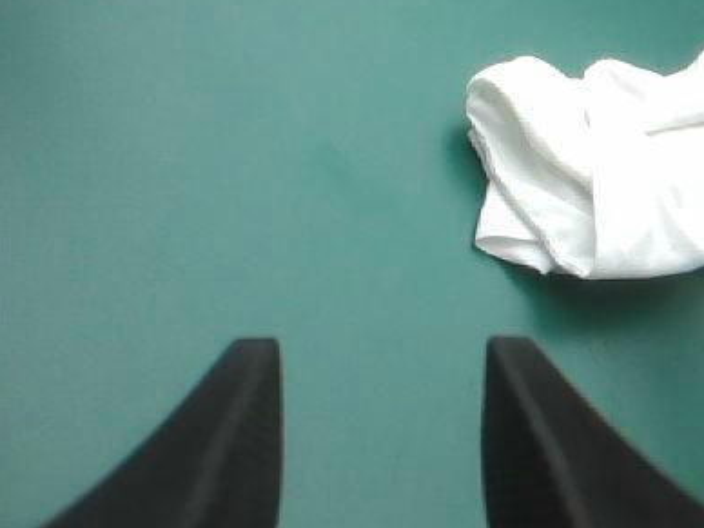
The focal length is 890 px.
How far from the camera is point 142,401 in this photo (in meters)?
0.51

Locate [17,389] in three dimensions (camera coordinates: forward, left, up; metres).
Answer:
(0.500, 0.178, -0.066)

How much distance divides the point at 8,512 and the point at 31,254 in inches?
5.74

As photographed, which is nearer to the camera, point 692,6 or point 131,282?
point 131,282

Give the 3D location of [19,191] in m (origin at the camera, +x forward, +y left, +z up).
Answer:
(0.556, 0.203, 0.045)

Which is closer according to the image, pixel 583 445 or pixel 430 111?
pixel 583 445

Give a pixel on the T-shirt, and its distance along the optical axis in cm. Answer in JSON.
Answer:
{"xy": [661, 175], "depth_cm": 55.1}

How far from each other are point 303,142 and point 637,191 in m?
0.22

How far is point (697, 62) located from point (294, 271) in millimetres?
316

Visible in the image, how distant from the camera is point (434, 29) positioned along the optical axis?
679mm

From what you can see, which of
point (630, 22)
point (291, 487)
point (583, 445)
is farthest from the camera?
point (630, 22)

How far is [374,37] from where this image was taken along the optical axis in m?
0.67

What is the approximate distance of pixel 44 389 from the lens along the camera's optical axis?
1.648ft

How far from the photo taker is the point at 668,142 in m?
0.57

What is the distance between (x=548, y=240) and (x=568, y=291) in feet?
0.14

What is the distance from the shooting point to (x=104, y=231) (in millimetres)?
553

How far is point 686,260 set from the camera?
21.45 inches

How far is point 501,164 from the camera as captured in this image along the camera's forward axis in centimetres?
59.3
